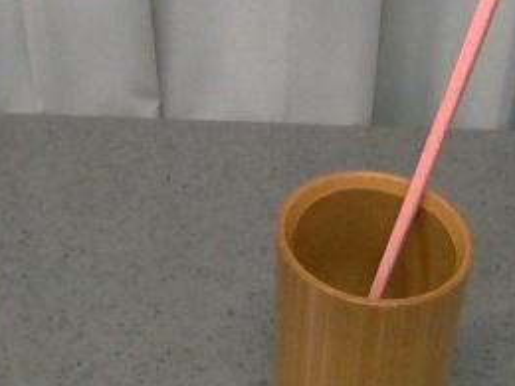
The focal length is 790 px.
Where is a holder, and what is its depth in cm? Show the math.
Pixel: (373, 375)
Endpoints: (278, 332), (454, 335)
Size in the image = √((454 - 278)² + (335 - 332)²) = 176 px
True size ≈ 7.3 cm
Depth = focal length × true size / size in the image = 790 × 7.3 / 176 = 32.8 cm
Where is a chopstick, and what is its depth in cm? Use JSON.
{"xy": [434, 137], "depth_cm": 34.5}
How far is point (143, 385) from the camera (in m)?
0.42
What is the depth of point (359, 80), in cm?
61.6
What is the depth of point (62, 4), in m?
0.58
